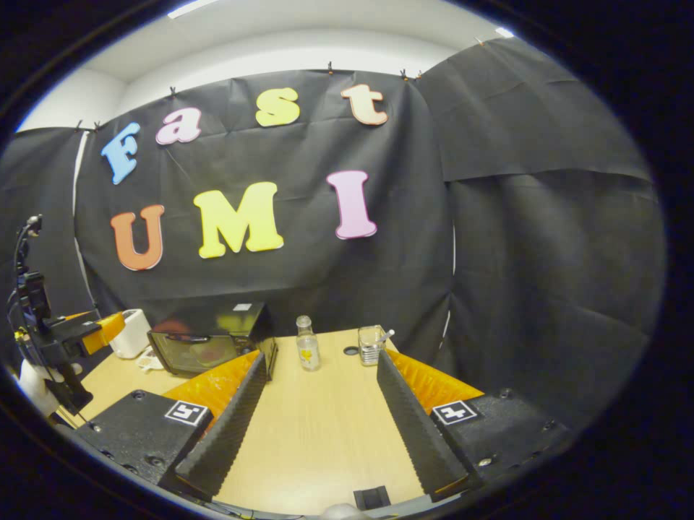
Operator: Estimate the camera's range to point (303, 201).
Robot: Approximately 0.847 m.
Operator: Which is the far one, point (499, 158) or point (173, 185)?
Robot: Probably point (173, 185).
Operator: hey which is further back, point (211, 401) or point (312, 224)
Robot: I'd go with point (312, 224).
